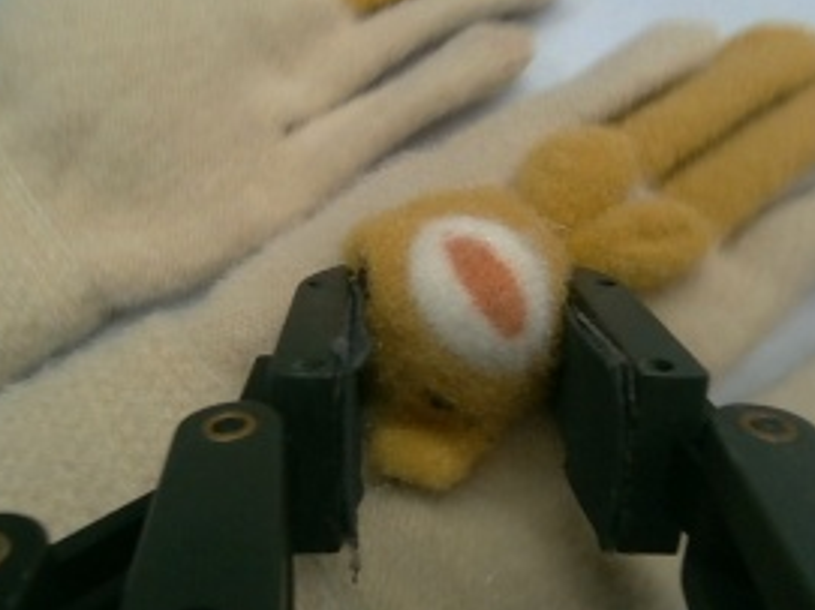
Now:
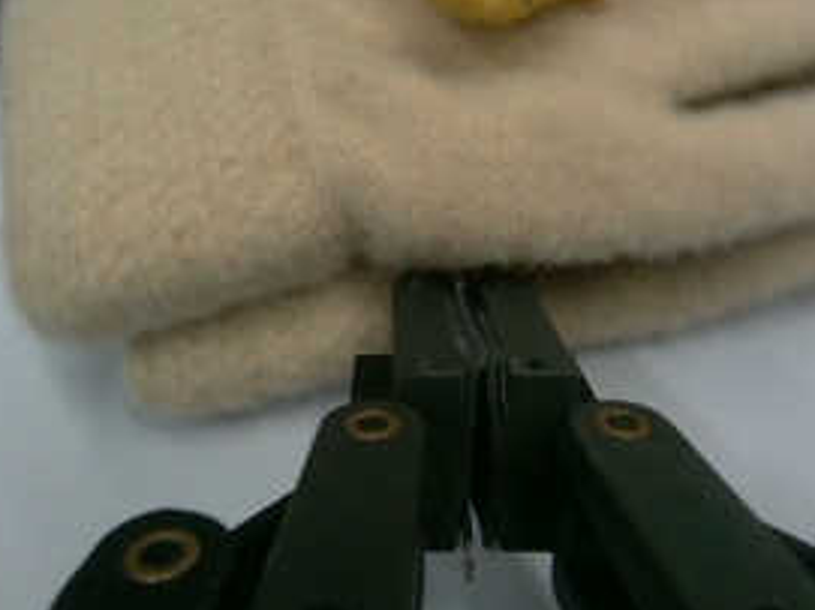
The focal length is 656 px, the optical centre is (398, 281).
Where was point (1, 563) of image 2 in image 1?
out of view
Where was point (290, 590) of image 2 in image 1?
on the gripper
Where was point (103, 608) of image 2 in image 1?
on the gripper
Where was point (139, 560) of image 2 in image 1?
on the gripper
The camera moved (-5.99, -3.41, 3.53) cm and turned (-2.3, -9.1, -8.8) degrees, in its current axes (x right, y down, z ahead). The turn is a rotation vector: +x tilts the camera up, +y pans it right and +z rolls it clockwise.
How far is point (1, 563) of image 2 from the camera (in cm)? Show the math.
Match in image 1: out of view, so can't triangulate
Depth by eye ≈ 11.2 cm
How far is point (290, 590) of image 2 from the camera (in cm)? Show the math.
Match in image 1: it moves with the camera, so can't triangulate
Depth by eye ≈ 5.0 cm
